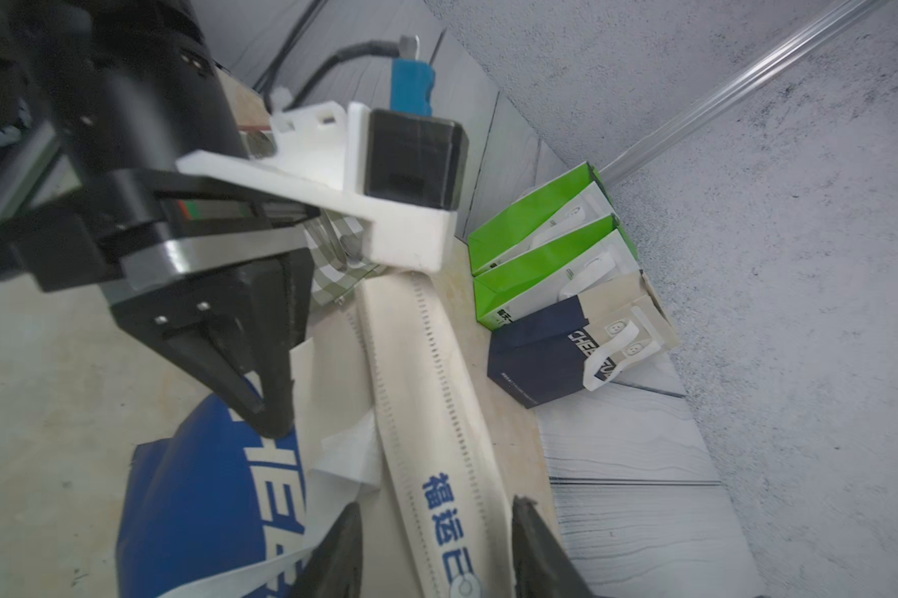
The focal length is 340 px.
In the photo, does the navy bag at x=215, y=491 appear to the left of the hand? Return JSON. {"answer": true}
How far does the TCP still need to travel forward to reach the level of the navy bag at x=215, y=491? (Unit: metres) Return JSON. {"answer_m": 0.052}
